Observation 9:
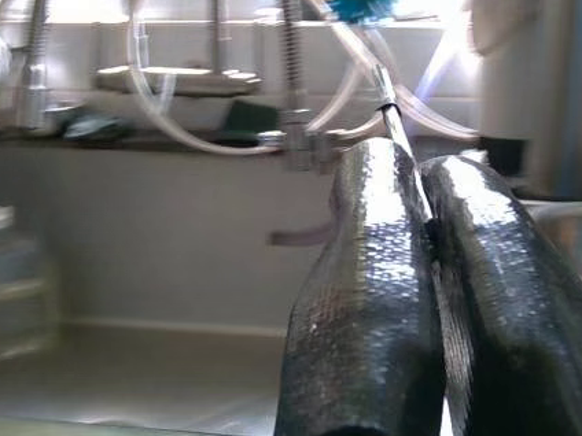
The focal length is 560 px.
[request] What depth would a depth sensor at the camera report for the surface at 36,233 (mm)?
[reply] 681 mm
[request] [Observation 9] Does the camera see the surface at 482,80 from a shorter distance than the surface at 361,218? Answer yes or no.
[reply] no
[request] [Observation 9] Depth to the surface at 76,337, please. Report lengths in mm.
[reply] 690 mm
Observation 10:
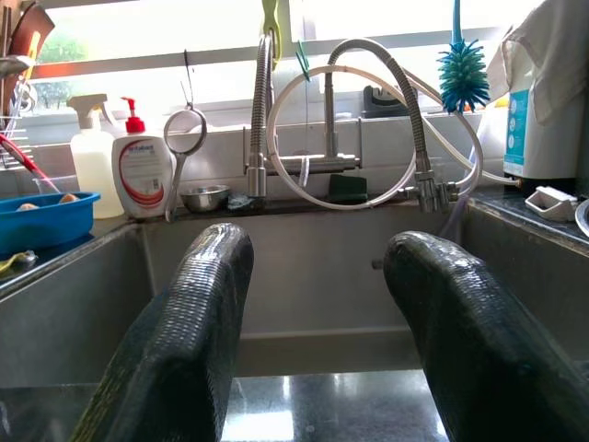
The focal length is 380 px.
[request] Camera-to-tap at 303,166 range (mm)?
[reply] 557 mm
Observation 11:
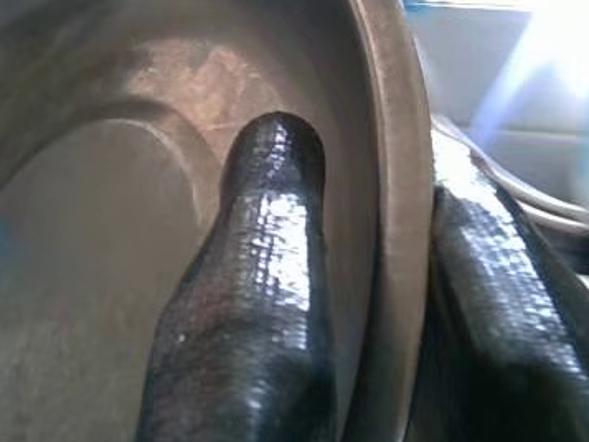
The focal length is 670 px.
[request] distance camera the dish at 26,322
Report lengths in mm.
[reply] 163 mm
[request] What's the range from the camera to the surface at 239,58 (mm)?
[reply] 142 mm
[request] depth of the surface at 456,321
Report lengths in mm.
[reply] 65 mm
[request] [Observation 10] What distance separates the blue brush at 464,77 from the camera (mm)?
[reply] 456 mm
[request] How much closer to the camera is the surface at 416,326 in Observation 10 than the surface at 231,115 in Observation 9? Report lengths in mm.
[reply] 552 mm
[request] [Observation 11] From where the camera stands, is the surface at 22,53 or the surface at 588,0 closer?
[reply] the surface at 22,53
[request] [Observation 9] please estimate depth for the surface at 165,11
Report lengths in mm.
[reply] 629 mm
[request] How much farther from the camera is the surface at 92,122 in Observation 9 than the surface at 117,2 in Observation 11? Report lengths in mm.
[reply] 469 mm
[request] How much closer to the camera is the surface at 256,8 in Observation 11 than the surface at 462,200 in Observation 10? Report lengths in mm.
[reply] 427 mm
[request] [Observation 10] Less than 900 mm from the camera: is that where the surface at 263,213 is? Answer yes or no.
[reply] yes
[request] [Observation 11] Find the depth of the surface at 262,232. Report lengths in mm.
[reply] 68 mm
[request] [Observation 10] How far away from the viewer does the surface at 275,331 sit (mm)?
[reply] 643 mm
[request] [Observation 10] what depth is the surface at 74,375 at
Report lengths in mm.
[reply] 419 mm
